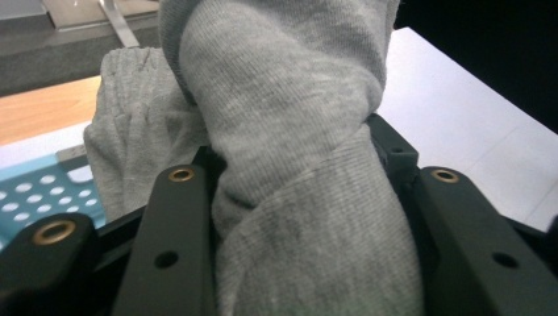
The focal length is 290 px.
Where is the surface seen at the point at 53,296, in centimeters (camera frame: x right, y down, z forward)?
(-3.9, 2.4, 4.9)

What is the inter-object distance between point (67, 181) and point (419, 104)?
49.8cm

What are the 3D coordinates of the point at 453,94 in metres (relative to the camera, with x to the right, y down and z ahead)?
(0.322, -0.116, 0.519)

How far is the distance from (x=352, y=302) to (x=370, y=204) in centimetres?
2.2

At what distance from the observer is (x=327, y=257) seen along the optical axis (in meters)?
0.061

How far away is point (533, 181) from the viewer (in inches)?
16.66

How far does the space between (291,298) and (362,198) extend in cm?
2.8

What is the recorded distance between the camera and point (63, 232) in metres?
0.060

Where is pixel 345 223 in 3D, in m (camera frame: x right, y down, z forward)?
(0.015, 0.015, 0.065)

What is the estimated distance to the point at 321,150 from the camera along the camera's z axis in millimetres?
69

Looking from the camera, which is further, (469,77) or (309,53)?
(469,77)

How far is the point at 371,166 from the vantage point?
0.074 meters

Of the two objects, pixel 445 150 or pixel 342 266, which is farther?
pixel 445 150

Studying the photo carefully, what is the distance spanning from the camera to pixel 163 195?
70 mm

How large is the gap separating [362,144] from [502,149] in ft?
1.667

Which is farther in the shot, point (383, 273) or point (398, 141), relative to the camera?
point (398, 141)

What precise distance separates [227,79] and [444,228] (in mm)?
65

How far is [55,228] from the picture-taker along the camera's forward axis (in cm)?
6.0

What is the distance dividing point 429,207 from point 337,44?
0.174 ft

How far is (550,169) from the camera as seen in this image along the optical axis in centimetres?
44.7

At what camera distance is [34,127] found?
366mm

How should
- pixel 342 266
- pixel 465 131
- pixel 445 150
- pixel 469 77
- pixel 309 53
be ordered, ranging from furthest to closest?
pixel 469 77 > pixel 465 131 > pixel 445 150 > pixel 309 53 > pixel 342 266

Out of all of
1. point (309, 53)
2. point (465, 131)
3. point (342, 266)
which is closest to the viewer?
point (342, 266)
